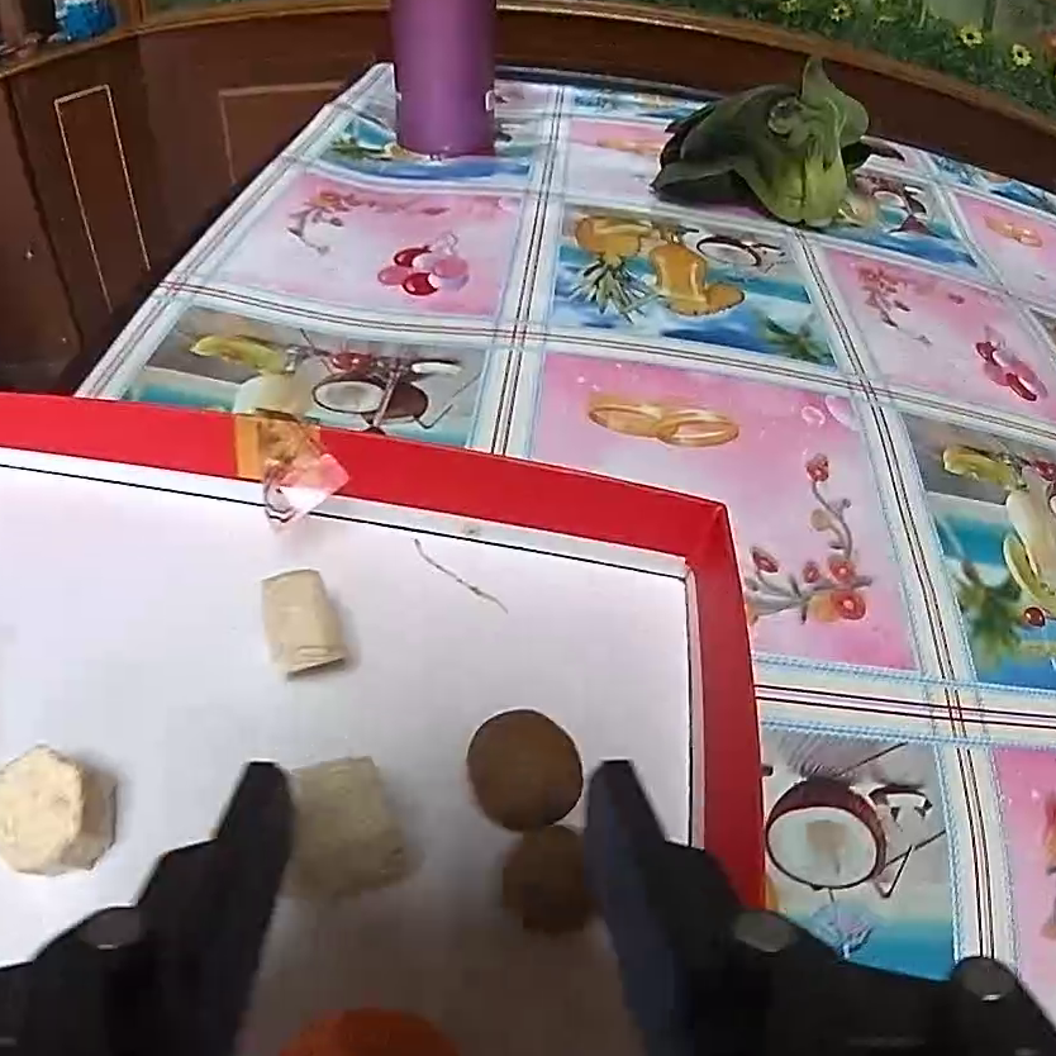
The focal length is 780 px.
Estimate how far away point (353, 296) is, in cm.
31.1
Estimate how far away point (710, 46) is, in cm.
93.6
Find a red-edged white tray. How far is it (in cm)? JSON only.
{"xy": [79, 556], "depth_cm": 20.5}
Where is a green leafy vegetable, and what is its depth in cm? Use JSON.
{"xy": [775, 144], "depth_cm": 33.4}
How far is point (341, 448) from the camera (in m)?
0.203
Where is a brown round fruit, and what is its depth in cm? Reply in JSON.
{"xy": [522, 756], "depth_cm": 15.6}
